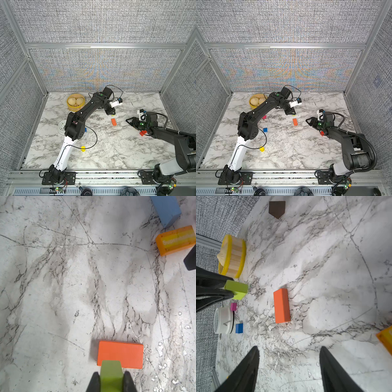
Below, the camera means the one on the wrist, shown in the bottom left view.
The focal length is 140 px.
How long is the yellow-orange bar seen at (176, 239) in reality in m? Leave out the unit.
0.061
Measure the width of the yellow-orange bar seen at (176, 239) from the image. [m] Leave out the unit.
0.031
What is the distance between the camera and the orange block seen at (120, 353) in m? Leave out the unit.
0.178
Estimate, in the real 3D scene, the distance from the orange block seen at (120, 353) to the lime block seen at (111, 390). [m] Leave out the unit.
0.097
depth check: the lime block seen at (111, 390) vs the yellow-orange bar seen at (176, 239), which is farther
yellow-orange bar
